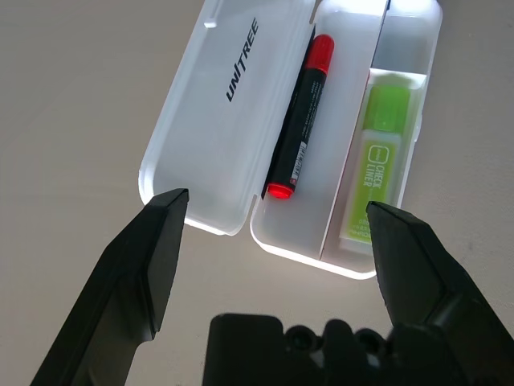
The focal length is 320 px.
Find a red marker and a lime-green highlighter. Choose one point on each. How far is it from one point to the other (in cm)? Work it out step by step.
Red marker: at (299, 120), depth ≈ 21.7 cm
Lime-green highlighter: at (374, 158), depth ≈ 20.2 cm
Difference across the image ≈ 5.3 cm
Depth difference = 21.7 - 20.2 = 1.5 cm
Distance = √(difference across the image² + depth difference²) = √(5.3² + 1.5²) = 5.5 cm
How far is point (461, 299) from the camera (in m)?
0.071
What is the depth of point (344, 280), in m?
0.196
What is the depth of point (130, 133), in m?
0.276
